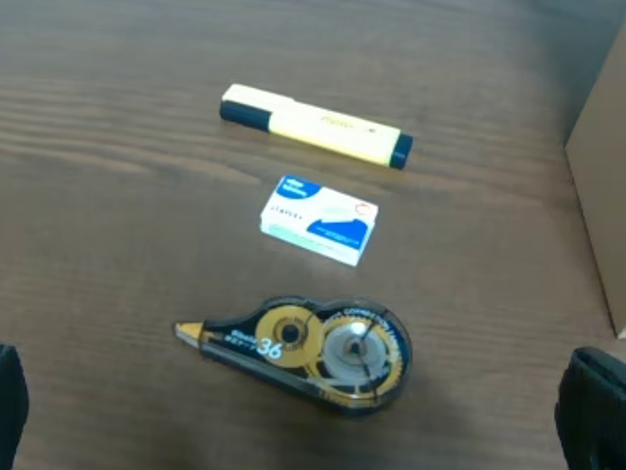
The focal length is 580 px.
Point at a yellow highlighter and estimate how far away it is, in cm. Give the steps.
Location: (373, 142)
Endpoints: (223, 99), (408, 152)
Apparent size = √((408 − 223)² + (152 − 99)²) = 192 px
Physical size ≈ 11.4 cm
Distance = focal length × physical size ÷ apparent size = 580 × 11.4 ÷ 192 = 34.4 cm
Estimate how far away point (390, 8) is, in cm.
47.9
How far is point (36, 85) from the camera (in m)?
0.382
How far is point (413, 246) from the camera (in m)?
0.297
